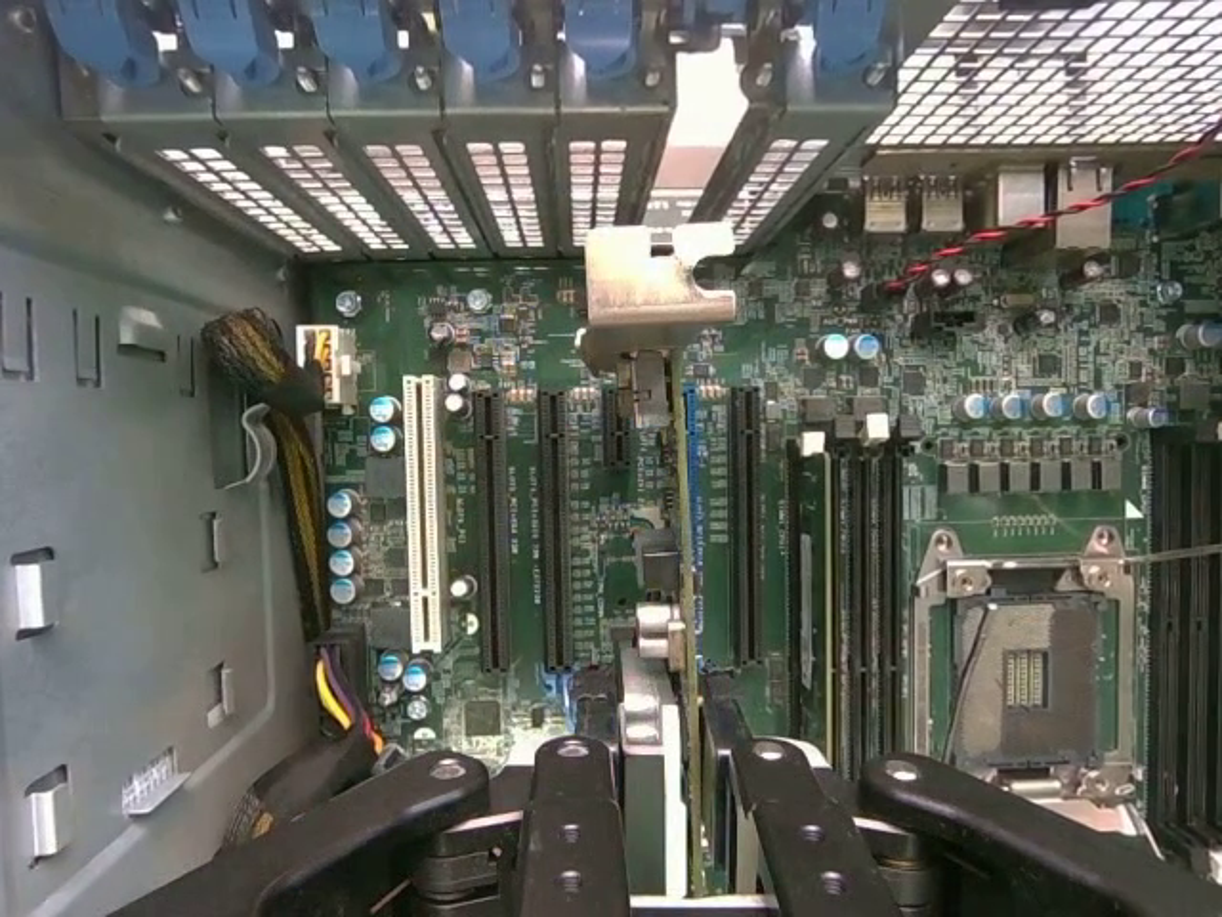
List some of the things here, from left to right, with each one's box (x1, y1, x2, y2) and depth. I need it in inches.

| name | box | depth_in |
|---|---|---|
| blue plastic latch | [46, 0, 160, 86] | 4.7 |
| black yellow cable bundle | [202, 309, 328, 642] | 6.8 |
| green motherboard | [311, 210, 1220, 793] | 9.7 |
| black yellow cable bundle | [315, 648, 384, 755] | 8.3 |
| white PCI slot | [403, 376, 447, 651] | 9.1 |
| black PCIe slot | [472, 390, 512, 672] | 9.3 |
| black PCIe slot | [537, 390, 575, 671] | 9.5 |
| black RAM slot | [601, 388, 630, 470] | 9.4 |
| black PCIe slot | [729, 386, 764, 665] | 9.4 |
| black PCIe slot | [832, 443, 905, 778] | 9.6 |
| black RAM slot | [876, 445, 907, 755] | 9.7 |
| black RAM slot | [1148, 430, 1222, 867] | 9.9 |

